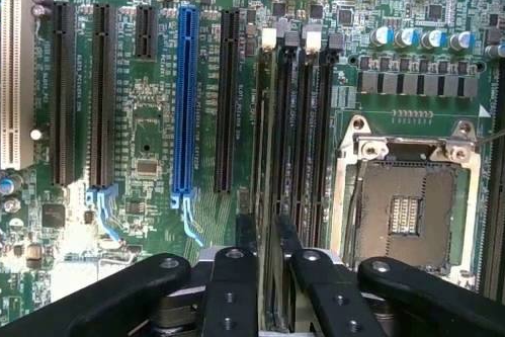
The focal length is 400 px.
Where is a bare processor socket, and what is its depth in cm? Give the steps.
Pixel: (410, 208)
Edges: (334, 191), (476, 203)
Span in the image = √((476 − 334)² + (203 − 191)²) = 143 px
Actual span ≈ 7.7 cm
Distance = focal length × actual span ÷ span in the image = 400 × 7.7 ÷ 143 = 21.5 cm
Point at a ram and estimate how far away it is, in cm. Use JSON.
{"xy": [264, 172], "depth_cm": 20.2}
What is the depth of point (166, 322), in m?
0.097
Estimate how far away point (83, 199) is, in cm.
20.3
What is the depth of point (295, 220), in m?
0.204
